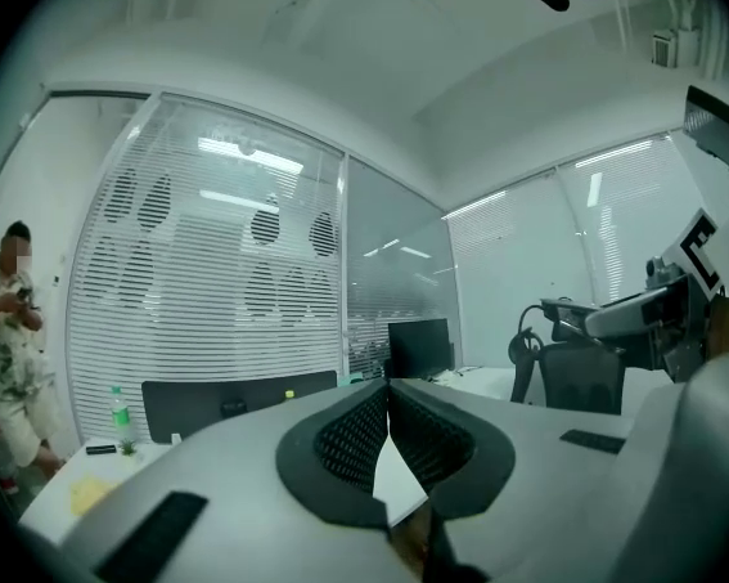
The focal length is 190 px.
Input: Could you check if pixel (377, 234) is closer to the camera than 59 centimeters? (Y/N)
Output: N
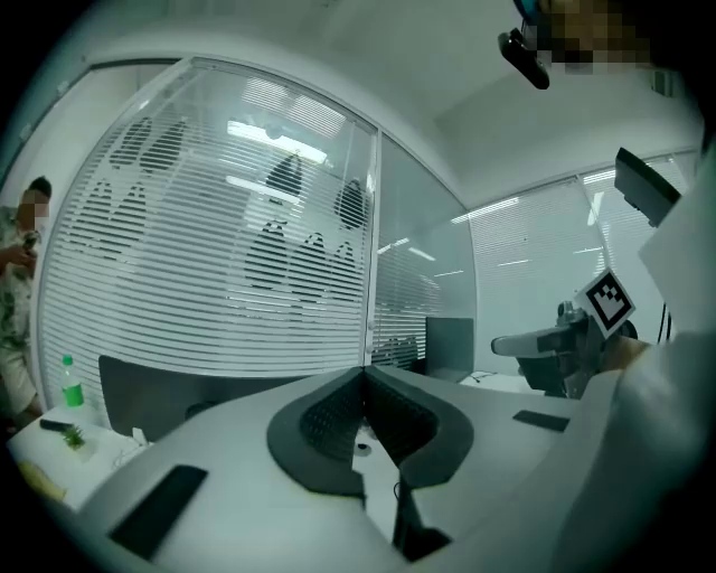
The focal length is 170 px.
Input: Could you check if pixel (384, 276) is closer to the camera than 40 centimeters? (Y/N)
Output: N
